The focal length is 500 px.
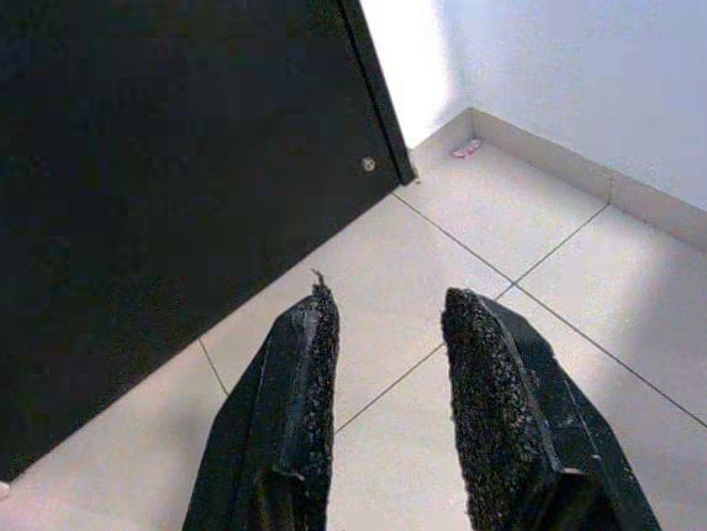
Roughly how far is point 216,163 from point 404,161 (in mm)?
444

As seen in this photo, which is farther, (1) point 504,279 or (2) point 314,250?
(2) point 314,250

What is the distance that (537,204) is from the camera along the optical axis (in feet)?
3.372

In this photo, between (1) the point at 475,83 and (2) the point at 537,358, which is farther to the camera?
(1) the point at 475,83

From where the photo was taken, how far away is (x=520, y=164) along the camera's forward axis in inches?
43.81

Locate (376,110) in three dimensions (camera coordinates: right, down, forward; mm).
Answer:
(50, -329, 1040)

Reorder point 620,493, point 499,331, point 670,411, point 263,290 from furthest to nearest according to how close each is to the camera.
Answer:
point 263,290
point 670,411
point 499,331
point 620,493

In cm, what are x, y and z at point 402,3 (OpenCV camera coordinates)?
(9.8, -51.8, 95.9)

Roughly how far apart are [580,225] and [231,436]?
1008mm

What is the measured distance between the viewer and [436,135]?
116.5 cm

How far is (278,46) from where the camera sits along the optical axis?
0.864 m

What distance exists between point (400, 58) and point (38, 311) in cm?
84.8

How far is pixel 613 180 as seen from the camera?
934 mm

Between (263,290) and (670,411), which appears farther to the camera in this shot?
(263,290)

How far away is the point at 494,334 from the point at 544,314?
2.815 feet

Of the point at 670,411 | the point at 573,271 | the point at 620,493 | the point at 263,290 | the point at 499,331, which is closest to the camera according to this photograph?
the point at 620,493

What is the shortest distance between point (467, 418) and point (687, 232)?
0.969 meters

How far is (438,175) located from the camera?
1.175 meters

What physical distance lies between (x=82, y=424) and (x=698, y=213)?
124.7cm

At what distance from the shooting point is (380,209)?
1.165 m

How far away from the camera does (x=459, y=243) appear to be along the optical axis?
103.0cm

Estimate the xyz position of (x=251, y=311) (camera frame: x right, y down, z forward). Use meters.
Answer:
(-0.225, 0.101, 1.094)

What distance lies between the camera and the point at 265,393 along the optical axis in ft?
0.255
